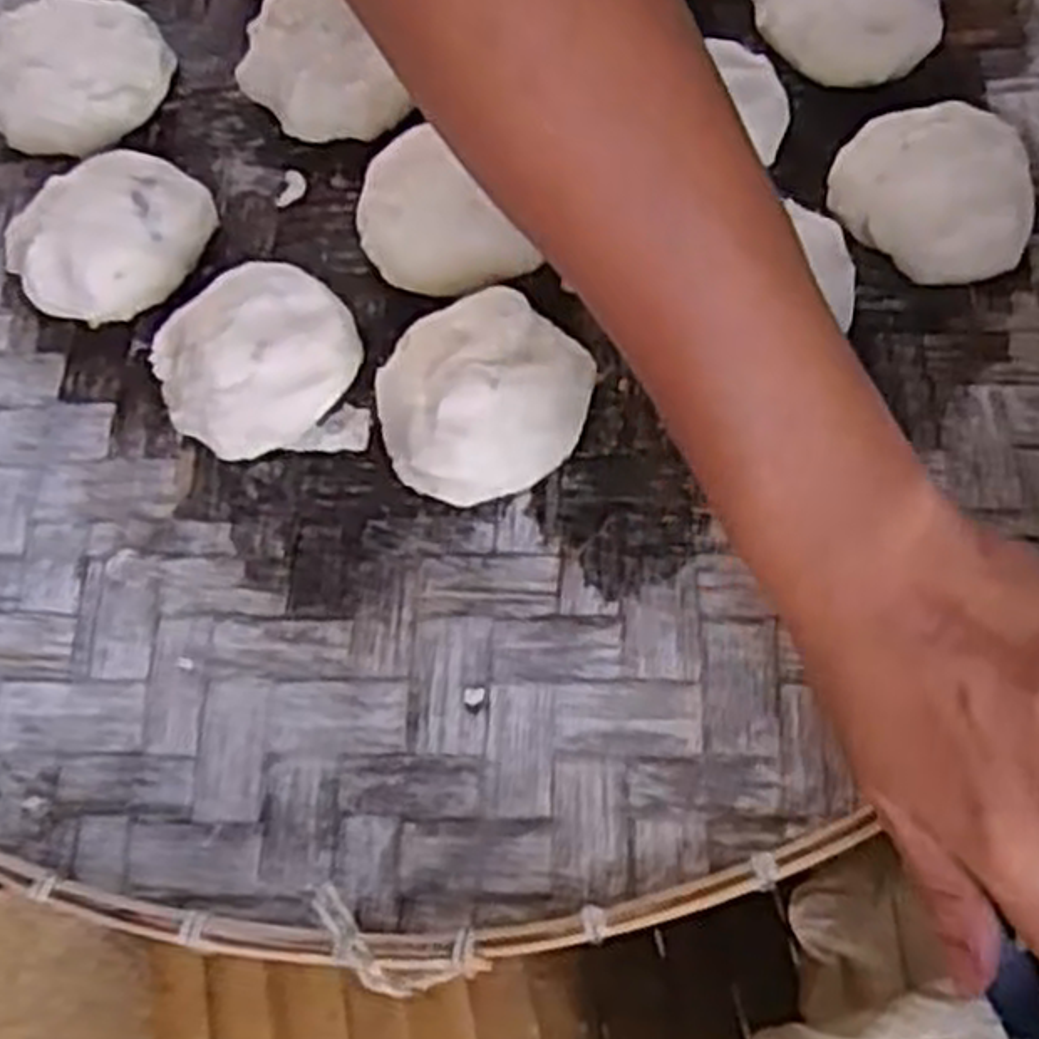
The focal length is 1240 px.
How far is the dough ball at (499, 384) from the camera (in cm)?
48.7
